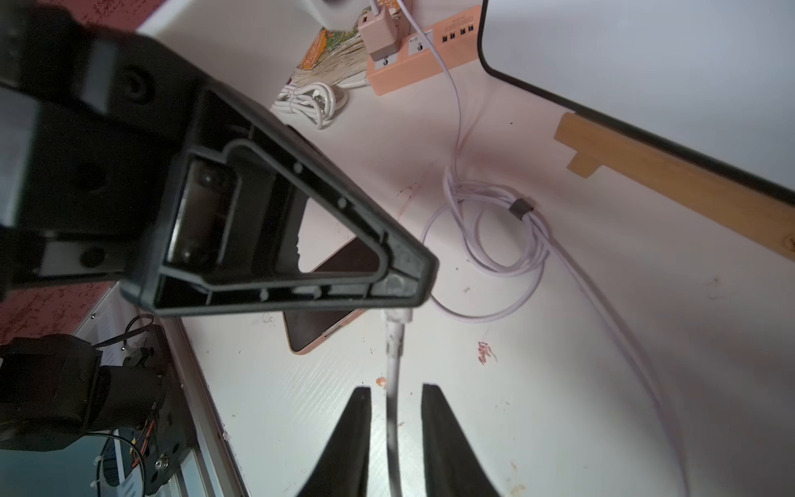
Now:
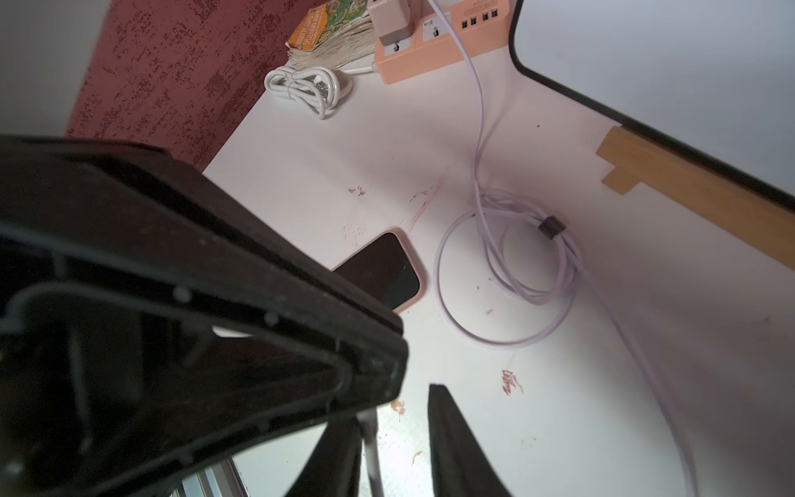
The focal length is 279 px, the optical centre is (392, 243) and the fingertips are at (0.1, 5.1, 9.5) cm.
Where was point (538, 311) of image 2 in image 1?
[511, 285]
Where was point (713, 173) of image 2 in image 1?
[653, 147]
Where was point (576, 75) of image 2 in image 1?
[533, 71]
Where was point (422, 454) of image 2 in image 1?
[406, 426]
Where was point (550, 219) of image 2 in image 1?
[519, 201]
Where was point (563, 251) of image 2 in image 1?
[530, 228]
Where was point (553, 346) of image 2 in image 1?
[525, 316]
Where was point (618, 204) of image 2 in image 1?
[582, 186]
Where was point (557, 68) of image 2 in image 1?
[517, 66]
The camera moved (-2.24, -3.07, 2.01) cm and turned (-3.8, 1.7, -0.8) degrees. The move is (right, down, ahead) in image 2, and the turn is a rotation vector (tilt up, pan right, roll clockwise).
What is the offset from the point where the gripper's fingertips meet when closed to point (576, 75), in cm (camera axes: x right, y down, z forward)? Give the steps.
Match in image 1: (533, 71)
Lens distortion: small
Corrected for the turn = (533, 71) rotated by (3.8, -1.7, 0.8) degrees = (531, 49)
Shift in x = 531 - 576 = -45 px
Pixels from centre = 531 - 392 = 139 px
Depth = (focal length * move right - pixels from centre * move ahead) / shift = (279 * (-2.24) - 139 * 2.01) / (-45) = (-624.96 - 279.39) / (-45) = -904.35 / (-45) = 20.1 cm
Right of the camera ~ 13.3 cm
Down from the camera ~ -11.3 cm
From the fingertips = (right, down, depth) - fingertips = (13.3, -11.3, 20.1) - (0.1, 5.1, 9.5) = (13.2, -16.4, 10.6) cm
Between the fingers? no
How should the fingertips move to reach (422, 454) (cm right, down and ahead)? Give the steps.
Match in image 1: (406, 426)
Lens distortion: small
Corrected for the turn = (406, 426) rotated by (3.8, -1.7, 0.8) degrees = (395, 401)
Shift in y = 401 - 454 = -53 px
Pixels from centre = 401 - 243 = 158 px
Depth = (focal length * move down - pixels from centre * move ahead) / shift = (279 * (-3.07) - 158 * 2.01) / (-53) = (-856.53 - 317.58) / (-53) = -1174.11 / (-53) = 22.2 cm
Right of the camera ~ 2.5 cm
Down from the camera ~ 15.7 cm
From the fingertips = (right, down, depth) - fingertips = (2.5, 15.7, 22.2) - (0.1, 5.1, 9.5) = (2.4, 10.6, 12.7) cm
Between the fingers? no
